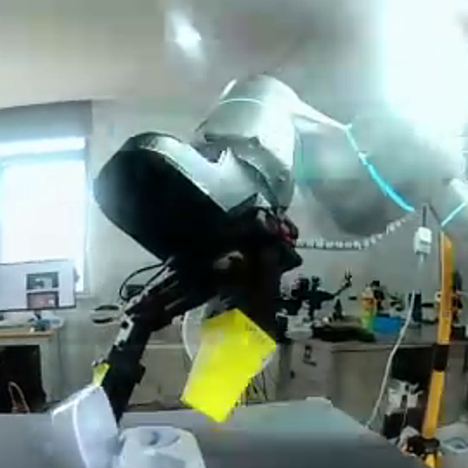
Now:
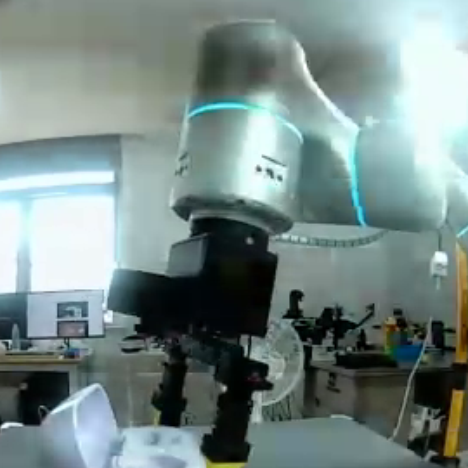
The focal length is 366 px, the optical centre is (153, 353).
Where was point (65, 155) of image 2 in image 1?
[35, 122]
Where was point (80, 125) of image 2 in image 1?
[51, 92]
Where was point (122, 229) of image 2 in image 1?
[92, 197]
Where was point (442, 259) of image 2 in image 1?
[426, 236]
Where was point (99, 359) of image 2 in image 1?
[71, 331]
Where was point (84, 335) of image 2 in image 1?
[54, 306]
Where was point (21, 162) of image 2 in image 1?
out of view
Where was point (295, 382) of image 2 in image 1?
[272, 356]
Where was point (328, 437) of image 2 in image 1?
[308, 424]
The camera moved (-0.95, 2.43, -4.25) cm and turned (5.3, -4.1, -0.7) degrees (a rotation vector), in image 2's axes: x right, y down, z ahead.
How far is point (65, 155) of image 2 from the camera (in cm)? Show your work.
In image 1: (35, 122)
Lens distortion: too large to triangulate
Depth ≈ 270.1 cm
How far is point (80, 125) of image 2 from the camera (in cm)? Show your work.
In image 1: (51, 92)
Lens distortion: too large to triangulate
Depth ≈ 245.5 cm
